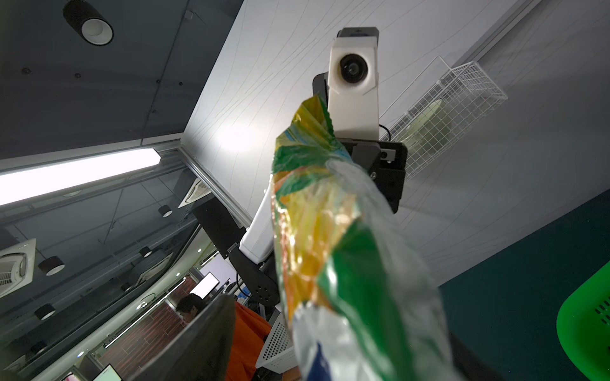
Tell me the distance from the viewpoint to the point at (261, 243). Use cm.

It's 38.1 cm away.

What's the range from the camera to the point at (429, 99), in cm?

I'd estimate 52.2 cm.

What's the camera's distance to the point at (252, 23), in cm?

The camera is 66.0 cm from the point at (252, 23).

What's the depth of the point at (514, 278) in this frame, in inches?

18.1 in.

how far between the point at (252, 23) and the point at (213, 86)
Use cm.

Straight line: 24.5 cm.

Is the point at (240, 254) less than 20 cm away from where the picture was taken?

No.

